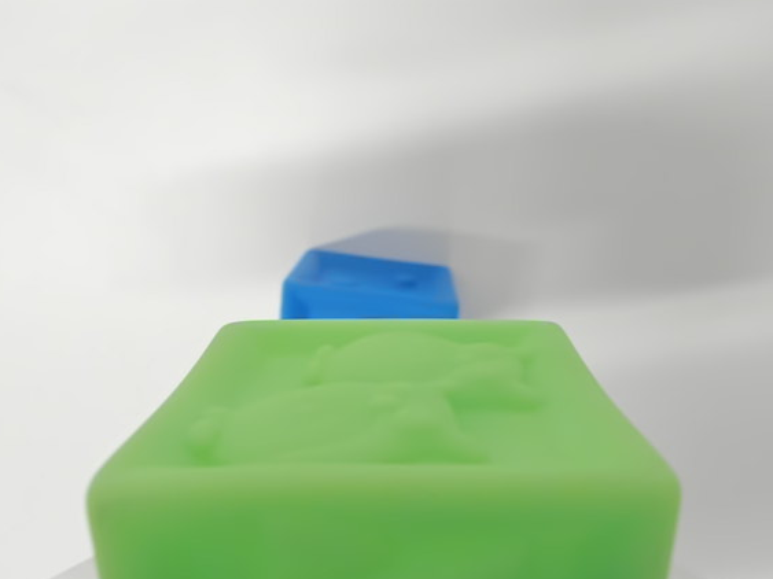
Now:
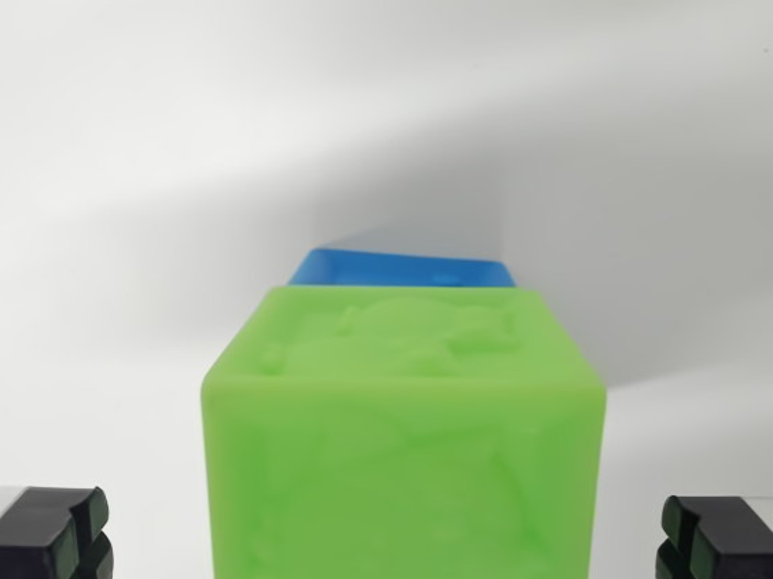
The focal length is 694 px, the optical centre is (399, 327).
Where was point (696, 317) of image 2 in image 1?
[590, 316]
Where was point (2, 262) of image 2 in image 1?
[72, 247]
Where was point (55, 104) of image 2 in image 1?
[122, 133]
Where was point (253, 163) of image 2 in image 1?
[266, 184]
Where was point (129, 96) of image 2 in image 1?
[177, 130]
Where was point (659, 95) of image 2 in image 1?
[565, 151]
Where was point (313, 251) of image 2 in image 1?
[307, 252]
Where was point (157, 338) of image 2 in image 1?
[185, 310]
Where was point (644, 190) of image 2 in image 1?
[553, 219]
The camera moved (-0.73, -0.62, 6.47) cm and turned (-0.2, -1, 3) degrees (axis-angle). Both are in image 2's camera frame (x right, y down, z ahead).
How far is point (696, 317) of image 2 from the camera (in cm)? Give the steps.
In image 1: (590, 316)
Lens distortion: small
Corrected for the turn = (590, 316) rotated by (0.2, 1, -3) degrees = (602, 303)
Disparity in x = 602 - 696 = -94 px
Pixels from centre = 602 - 399 = 203 px
Depth = (focal length · move right - pixels from centre · move ahead) / disparity = (694 · (-0.73) - 203 · 6.47) / (-94) = (-506.62 - 1313.41) / (-94) = -1820.03 / (-94) = 19.4 cm
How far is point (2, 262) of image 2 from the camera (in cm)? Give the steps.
In image 1: (72, 247)
Lens distortion: small
Corrected for the turn = (72, 247) rotated by (0.2, 1, -3) degrees = (83, 262)
Disparity in x = 83 - 2 = 81 px
Pixels from centre = 83 - 399 = -316 px
Depth = (focal length · move right - pixels from centre · move ahead) / disparity = (694 · (-0.73) - (-316) · 6.47) / 81 = (-506.62 - (-2044.52)) / 81 = 1537.9 / 81 = 19.0 cm
